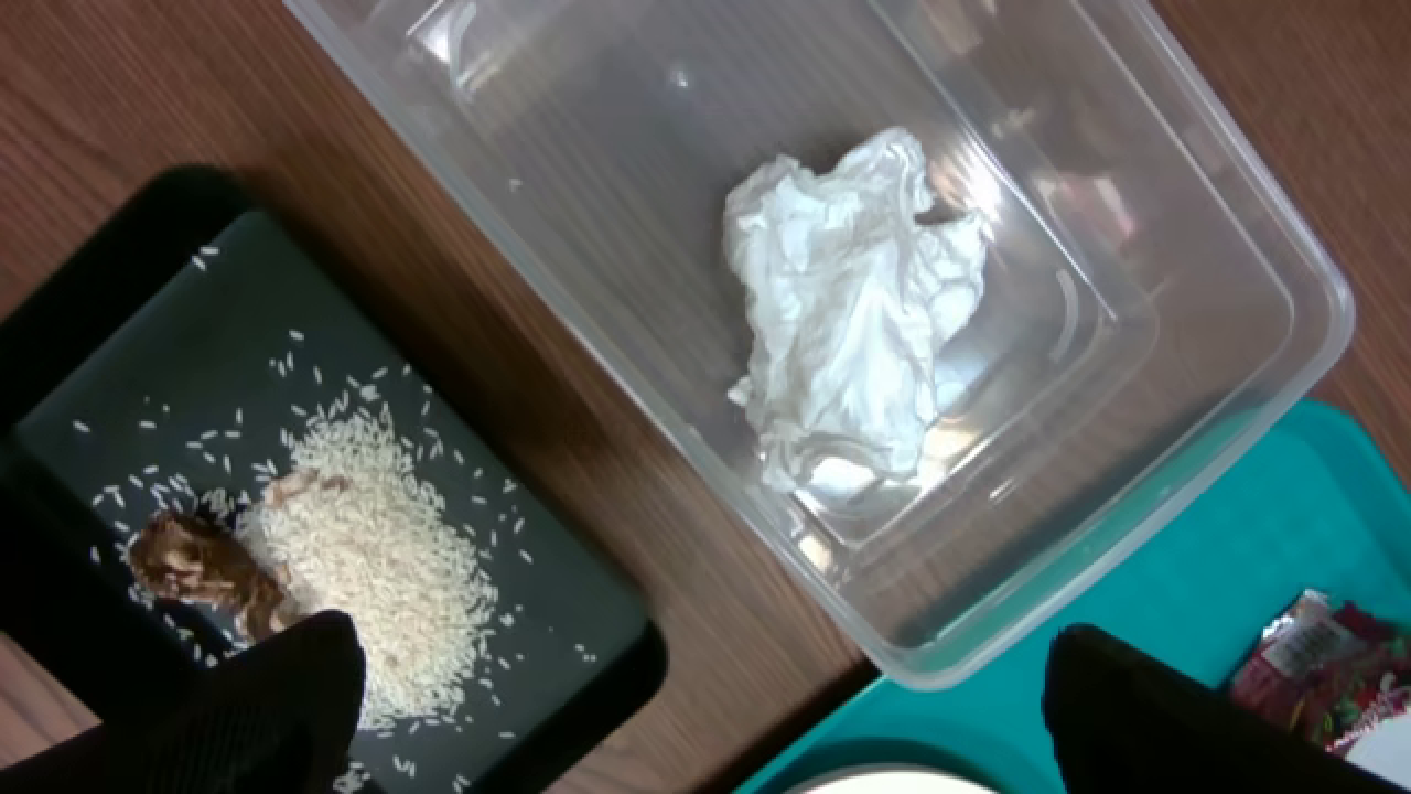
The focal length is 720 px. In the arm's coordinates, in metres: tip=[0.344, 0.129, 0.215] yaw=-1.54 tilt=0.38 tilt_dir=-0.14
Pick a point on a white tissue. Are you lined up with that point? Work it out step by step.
White tissue: pixel (865, 279)
Going straight down, the gripper lands at: (672, 432)
Offset right in the image ≈ 0.069 m
Offset up in the image ≈ 0.063 m
Image right, in the arm's axes = (cos(yaw), sin(yaw)) = (cos(-1.54), sin(-1.54)) = (0.031, -1.000)
Image up, in the arm's axes = (-sin(yaw), cos(yaw)) = (1.000, 0.031)
Move = offset right × image right + offset up × image up = 0.069 × (0.031, -1.000) + 0.063 × (1.000, 0.031) = (0.065, -0.067) m
Target = tip + move = (0.344, 0.129) + (0.065, -0.067) = (0.409, 0.062) m
Distance to move = √(0.065² + (-0.067)²) = 0.093 m
Lined up (within 0.02 m)? 0.093 ≥ 0.02, so no
